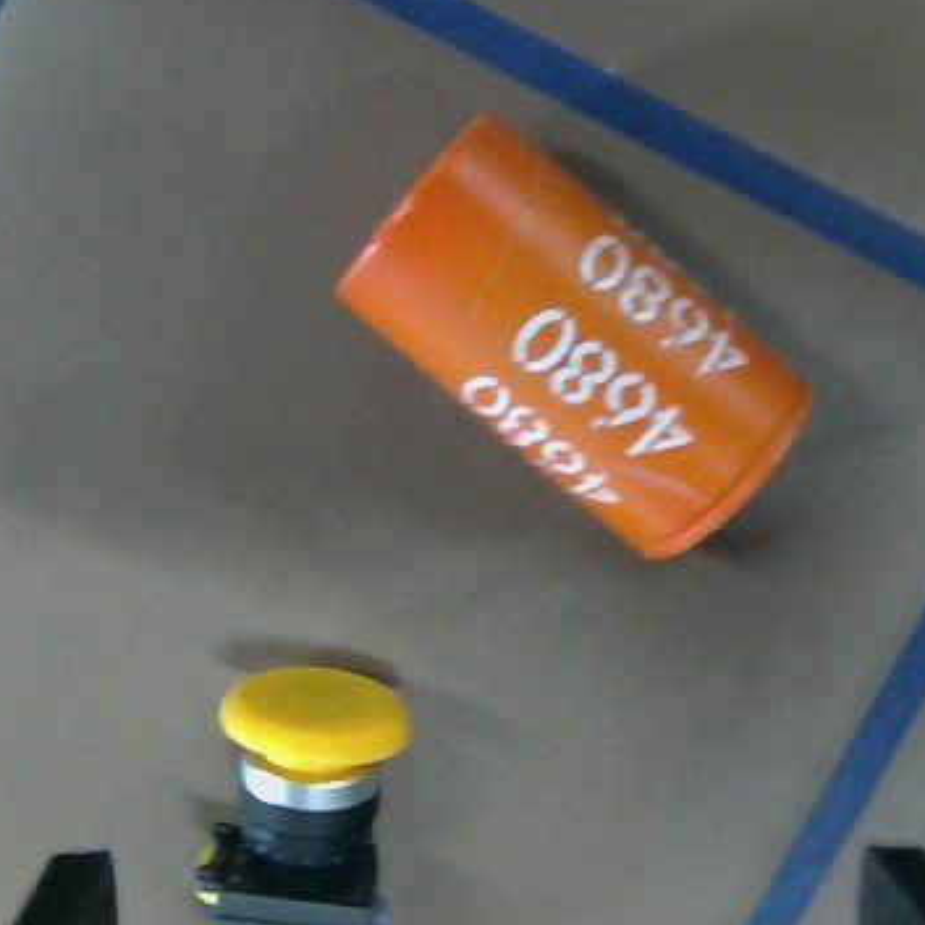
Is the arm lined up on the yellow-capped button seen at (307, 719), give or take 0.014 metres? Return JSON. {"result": false}
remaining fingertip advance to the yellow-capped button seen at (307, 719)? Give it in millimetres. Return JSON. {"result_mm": 76}
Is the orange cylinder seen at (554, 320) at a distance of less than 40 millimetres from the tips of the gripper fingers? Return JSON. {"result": false}
